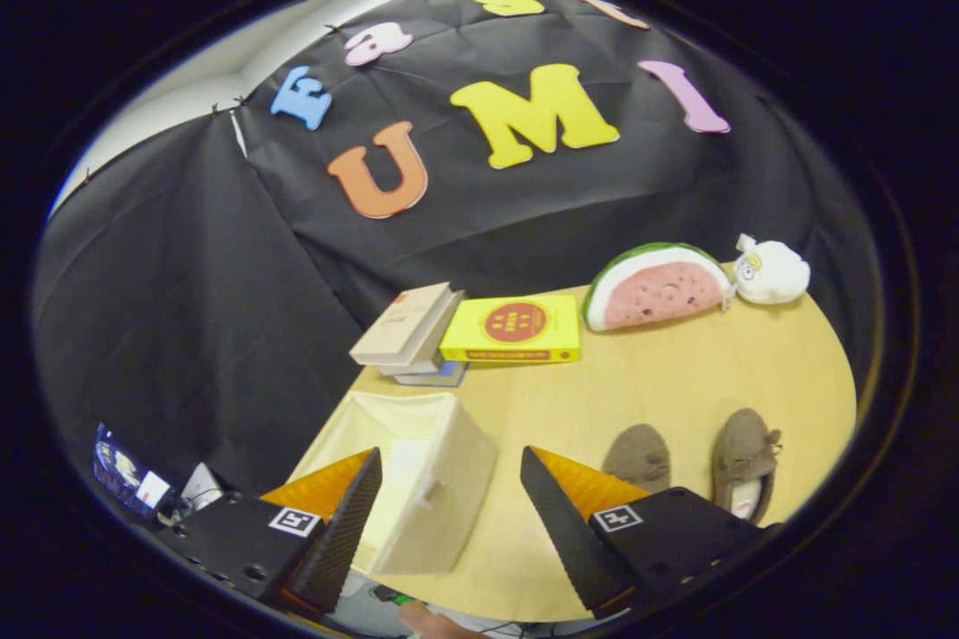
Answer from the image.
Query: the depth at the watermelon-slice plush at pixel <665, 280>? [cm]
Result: 40.5 cm
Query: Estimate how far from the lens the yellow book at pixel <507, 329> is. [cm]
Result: 55.4 cm
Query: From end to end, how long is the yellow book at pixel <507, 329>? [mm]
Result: 266 mm
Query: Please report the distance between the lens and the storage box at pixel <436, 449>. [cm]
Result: 26.3 cm
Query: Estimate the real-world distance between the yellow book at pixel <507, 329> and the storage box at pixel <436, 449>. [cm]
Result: 34.1 cm
